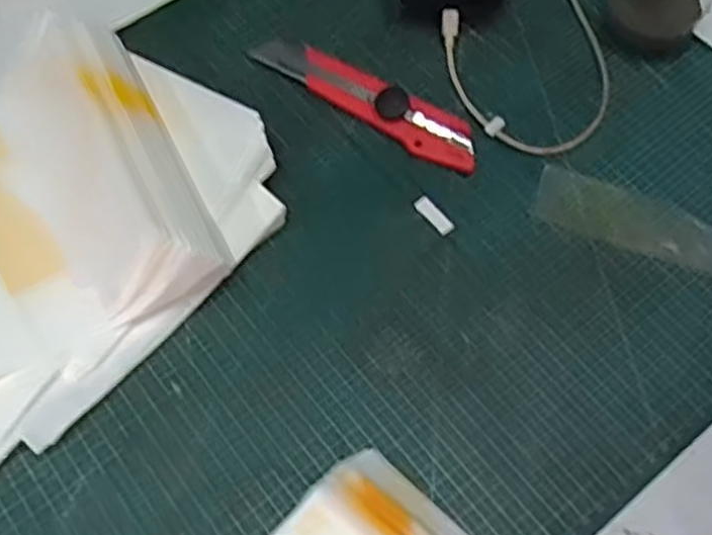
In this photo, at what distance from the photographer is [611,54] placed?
0.526 m

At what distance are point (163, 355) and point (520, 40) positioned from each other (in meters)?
0.321

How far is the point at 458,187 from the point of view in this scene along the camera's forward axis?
1.569 feet

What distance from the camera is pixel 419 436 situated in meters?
0.407

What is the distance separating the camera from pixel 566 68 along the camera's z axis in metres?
0.519

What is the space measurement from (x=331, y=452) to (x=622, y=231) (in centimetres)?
22.2

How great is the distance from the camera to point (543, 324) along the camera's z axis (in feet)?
1.425

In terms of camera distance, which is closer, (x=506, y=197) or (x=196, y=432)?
(x=196, y=432)

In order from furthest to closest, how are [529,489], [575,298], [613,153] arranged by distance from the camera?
[613,153]
[575,298]
[529,489]

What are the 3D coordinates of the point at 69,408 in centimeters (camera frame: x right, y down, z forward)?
(-15.5, 7.6, 41.3)

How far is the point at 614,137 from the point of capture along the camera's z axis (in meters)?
0.498

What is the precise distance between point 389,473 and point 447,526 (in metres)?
0.038

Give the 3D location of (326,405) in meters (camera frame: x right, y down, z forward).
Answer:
(-0.016, 0.075, 0.417)

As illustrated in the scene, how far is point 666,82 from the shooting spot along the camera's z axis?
51.5 centimetres

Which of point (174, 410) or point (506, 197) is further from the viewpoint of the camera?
point (506, 197)

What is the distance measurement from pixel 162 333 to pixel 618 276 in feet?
0.878

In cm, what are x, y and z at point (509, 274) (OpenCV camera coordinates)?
(9.1, 0.4, 45.0)

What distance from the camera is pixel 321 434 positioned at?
409mm

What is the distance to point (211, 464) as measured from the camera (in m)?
0.405

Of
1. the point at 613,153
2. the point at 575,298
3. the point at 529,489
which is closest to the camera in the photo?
the point at 529,489

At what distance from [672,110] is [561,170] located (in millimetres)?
91

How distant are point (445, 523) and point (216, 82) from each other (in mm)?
319

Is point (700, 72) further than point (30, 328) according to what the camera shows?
Yes
